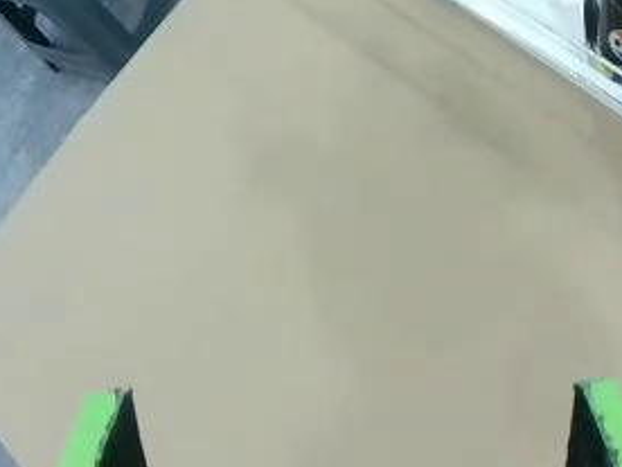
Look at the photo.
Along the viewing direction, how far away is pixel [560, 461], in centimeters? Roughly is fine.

about 45 centimeters

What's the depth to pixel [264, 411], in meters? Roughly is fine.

about 0.51 meters

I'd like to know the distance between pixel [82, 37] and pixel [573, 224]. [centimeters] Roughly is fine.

about 118 centimeters

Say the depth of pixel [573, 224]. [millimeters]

about 477 millimeters

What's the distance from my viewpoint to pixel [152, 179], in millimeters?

about 569 millimeters

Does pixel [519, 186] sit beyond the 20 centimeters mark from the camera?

yes

